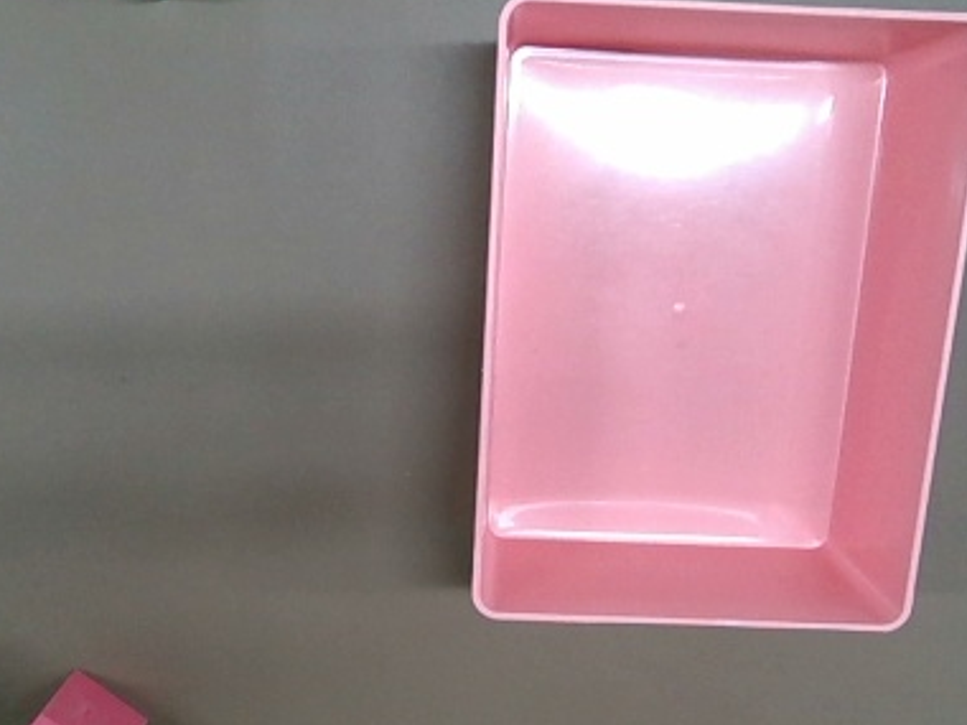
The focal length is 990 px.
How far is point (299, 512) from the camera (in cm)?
63.0
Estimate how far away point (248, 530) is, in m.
0.63
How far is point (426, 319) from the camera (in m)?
0.60
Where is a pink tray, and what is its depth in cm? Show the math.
Pixel: (734, 186)
Edge pixels: (489, 304), (949, 326)
Size in the image = sqrt((949 - 489)^2 + (326 - 304)^2) = 461 px
Physical size: about 25.4 cm
Distance from the camera = focal length * physical size / size in the image = 990 * 25.4 / 461 = 54.5 cm
